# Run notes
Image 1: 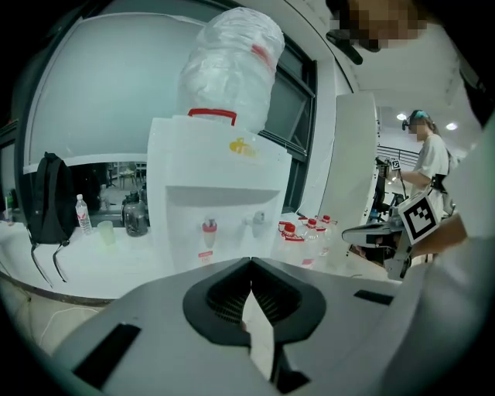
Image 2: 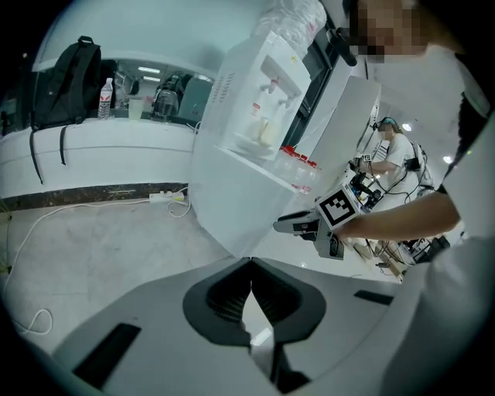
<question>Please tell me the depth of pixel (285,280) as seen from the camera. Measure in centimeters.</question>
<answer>Pixel (285,280) sits about 6.6 cm away.</answer>
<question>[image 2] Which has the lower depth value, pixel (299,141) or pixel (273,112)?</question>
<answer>The closer one is pixel (273,112).</answer>
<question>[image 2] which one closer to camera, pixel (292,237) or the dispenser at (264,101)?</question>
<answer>The nearer one is the dispenser at (264,101).</answer>
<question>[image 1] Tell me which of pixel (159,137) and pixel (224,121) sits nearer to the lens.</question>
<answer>Pretty sure it's pixel (159,137).</answer>
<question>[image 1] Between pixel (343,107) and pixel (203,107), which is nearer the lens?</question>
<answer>Pixel (203,107).</answer>
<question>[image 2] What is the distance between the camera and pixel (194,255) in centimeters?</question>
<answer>Roughly 43.2 cm.</answer>
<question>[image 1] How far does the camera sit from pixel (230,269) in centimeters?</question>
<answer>Its depth is about 8.0 cm.</answer>
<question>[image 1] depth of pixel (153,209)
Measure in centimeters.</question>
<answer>The depth is 14.4 cm.</answer>
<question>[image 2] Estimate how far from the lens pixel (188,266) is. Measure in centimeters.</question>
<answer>38.4 cm from the camera.</answer>
